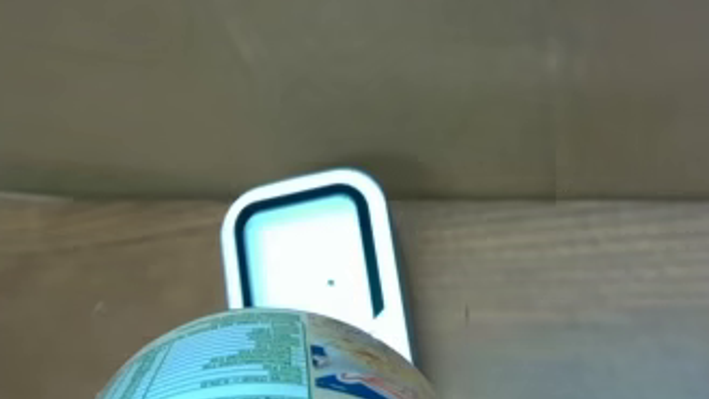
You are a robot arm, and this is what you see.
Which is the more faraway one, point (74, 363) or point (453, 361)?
Point (74, 363).
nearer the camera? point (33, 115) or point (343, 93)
Point (343, 93).
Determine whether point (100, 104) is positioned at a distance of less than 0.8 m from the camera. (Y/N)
Y.
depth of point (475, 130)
0.375 m.
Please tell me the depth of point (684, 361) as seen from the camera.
0.350 m.
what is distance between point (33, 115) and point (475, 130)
0.289 m.
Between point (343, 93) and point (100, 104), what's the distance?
0.162 m.
